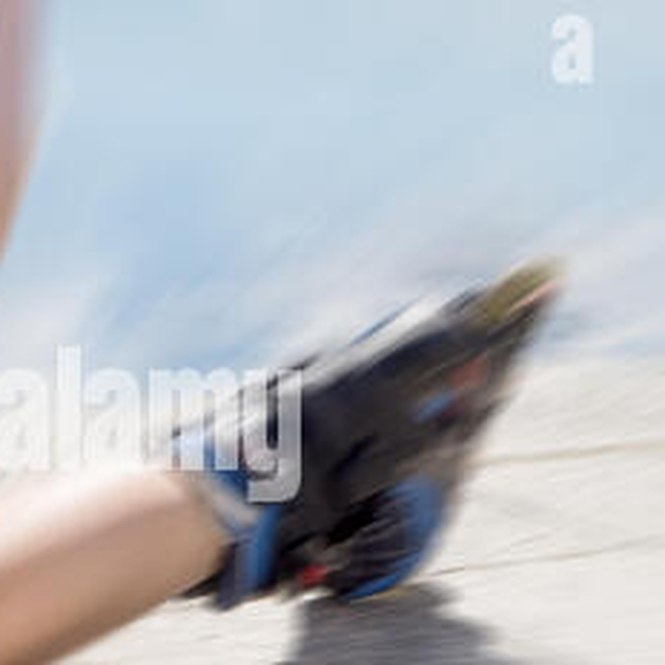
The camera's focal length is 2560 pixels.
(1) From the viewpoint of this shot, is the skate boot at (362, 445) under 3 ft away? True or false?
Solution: false
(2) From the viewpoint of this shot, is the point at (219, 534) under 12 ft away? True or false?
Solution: true
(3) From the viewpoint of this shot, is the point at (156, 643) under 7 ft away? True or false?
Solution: true
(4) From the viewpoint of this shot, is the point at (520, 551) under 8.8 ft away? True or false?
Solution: true
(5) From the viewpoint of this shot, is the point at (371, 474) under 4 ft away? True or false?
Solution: false
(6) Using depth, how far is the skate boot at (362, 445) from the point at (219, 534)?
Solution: In the real scene, the skate boot at (362, 445) and the point at (219, 534) are separated by 0.4 ft, point to point.
